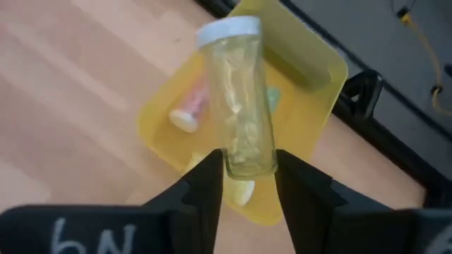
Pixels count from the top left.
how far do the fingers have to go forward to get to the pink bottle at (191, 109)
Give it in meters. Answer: approx. 0.107 meters
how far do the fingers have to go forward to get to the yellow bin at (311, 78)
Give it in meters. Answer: approx. 0.176 meters
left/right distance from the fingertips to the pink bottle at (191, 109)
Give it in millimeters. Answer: left 41 millimeters
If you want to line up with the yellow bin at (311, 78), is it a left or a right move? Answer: right
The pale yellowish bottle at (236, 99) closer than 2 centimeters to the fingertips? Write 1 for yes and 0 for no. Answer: 0
